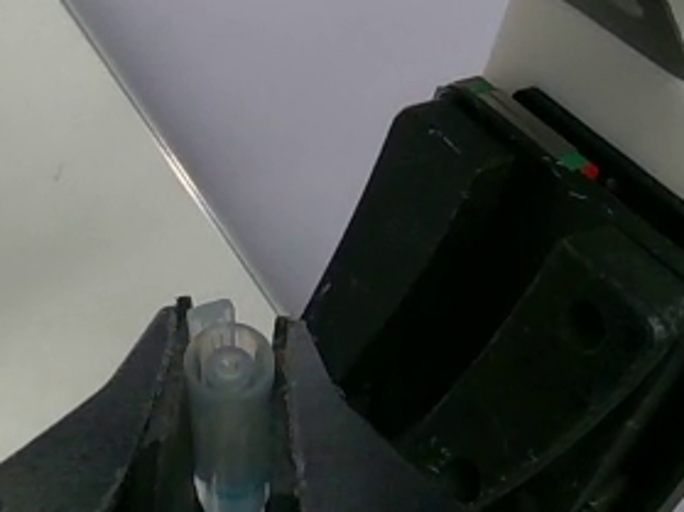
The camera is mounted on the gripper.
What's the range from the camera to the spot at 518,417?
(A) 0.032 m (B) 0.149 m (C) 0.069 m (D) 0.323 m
B
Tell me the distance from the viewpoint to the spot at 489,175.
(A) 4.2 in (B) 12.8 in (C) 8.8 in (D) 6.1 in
D
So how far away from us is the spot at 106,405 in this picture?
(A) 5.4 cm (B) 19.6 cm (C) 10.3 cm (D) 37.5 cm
C
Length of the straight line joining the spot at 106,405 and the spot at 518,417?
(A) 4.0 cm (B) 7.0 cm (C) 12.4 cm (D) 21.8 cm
B
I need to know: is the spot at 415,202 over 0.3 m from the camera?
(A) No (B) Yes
A
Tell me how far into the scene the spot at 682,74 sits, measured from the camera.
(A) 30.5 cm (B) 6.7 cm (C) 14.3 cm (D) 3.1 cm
C
